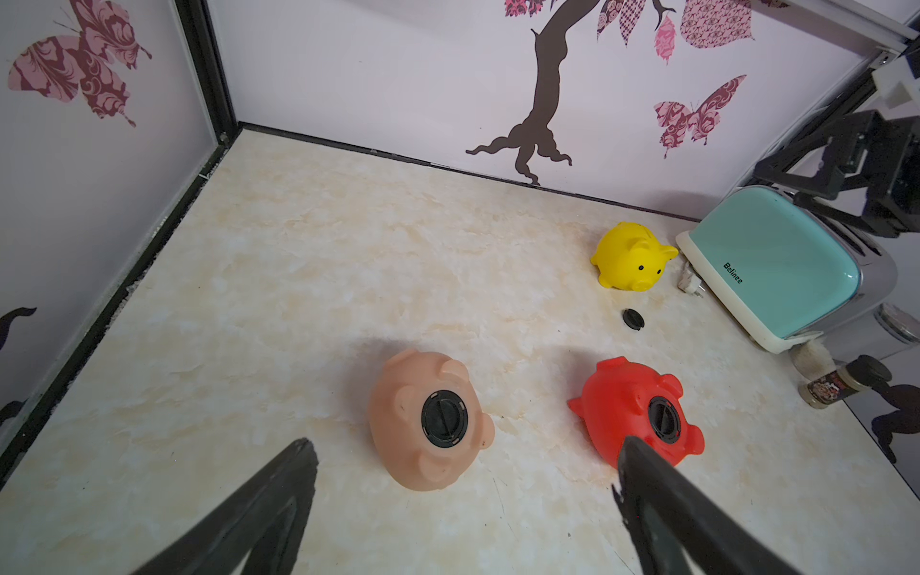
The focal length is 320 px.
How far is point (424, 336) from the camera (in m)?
0.430
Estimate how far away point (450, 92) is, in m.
0.614
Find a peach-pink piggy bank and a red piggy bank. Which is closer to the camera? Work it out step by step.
Peach-pink piggy bank: pixel (427, 423), depth ≈ 27.4 cm
Red piggy bank: pixel (622, 404), depth ≈ 34.6 cm
Comparison: 27.4 < 34.6
Closer: peach-pink piggy bank
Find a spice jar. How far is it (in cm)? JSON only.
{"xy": [826, 386], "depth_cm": 52.9}
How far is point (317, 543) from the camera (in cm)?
28.2
